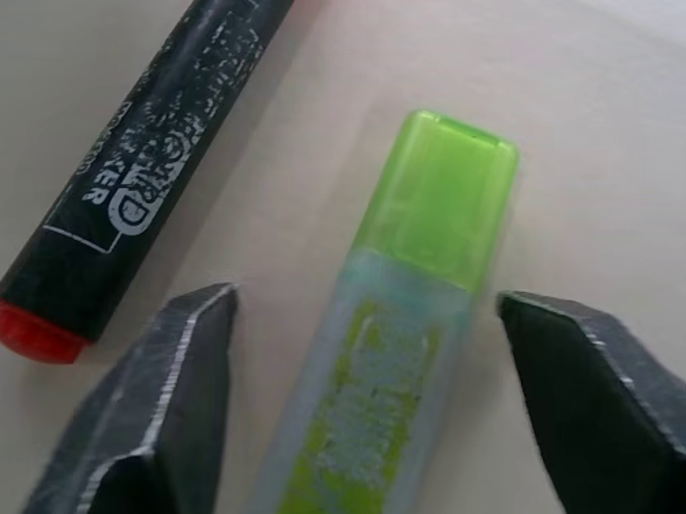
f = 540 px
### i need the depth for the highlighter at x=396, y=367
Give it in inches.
3.7 in.

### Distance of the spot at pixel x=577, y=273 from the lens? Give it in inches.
4.4 in.

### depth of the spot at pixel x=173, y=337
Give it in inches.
3.0 in.

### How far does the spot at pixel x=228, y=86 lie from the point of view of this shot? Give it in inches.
4.4 in.

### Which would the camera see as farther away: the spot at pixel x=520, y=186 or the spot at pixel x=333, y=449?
The spot at pixel x=520, y=186.

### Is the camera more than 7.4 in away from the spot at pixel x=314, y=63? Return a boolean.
False

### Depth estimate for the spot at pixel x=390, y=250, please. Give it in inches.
4.0 in.

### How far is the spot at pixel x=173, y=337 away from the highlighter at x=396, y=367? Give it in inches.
1.5 in.

